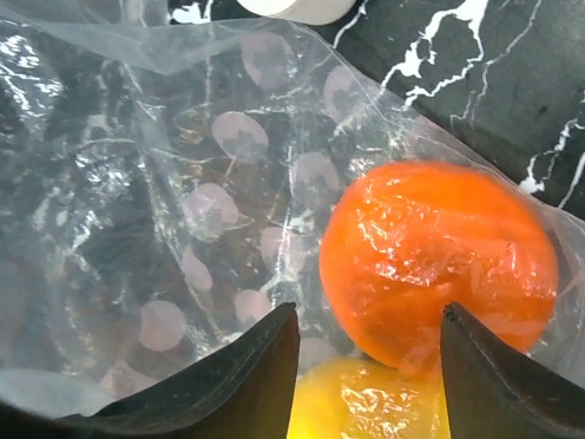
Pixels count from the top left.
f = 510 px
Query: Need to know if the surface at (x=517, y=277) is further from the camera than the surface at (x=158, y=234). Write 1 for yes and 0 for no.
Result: 0
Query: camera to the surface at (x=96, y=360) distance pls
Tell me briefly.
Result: About 34.8 centimeters.
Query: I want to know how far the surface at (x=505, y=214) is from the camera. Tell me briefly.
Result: Estimated at 15.6 centimeters.
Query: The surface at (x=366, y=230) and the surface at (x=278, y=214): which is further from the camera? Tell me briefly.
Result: The surface at (x=278, y=214) is deeper.
